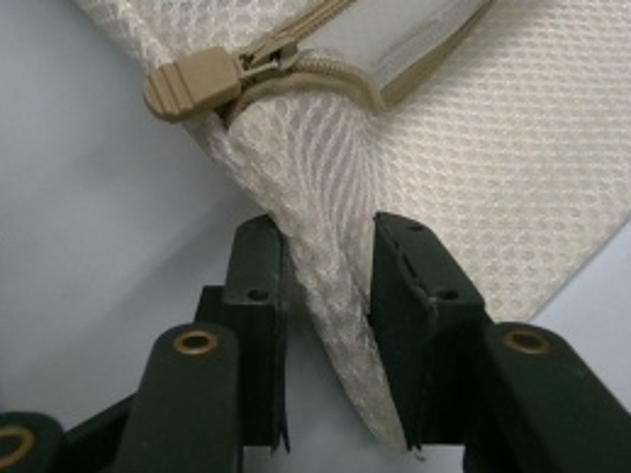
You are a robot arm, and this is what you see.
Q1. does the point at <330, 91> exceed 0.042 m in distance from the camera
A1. Yes.

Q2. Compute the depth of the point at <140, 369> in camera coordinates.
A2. The camera is 0.099 m from the point at <140, 369>.

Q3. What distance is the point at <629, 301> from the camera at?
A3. I'd estimate 0.123 m.

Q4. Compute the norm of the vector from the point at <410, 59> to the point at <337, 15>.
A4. Straight line: 0.027 m.

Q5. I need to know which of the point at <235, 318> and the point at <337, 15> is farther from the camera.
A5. The more distant is the point at <337, 15>.

